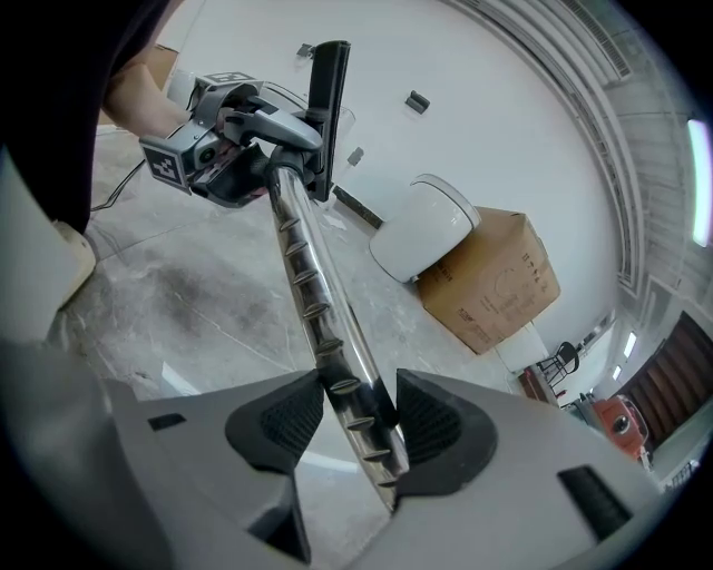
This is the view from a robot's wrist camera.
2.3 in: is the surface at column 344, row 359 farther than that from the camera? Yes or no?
yes
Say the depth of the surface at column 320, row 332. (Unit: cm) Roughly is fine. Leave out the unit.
10
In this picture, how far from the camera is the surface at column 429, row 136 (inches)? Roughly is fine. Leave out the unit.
41
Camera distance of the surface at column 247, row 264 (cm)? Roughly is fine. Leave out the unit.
32
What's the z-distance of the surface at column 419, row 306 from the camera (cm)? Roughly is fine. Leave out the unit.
80
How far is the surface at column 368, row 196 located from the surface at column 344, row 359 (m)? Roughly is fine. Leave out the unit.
1.50
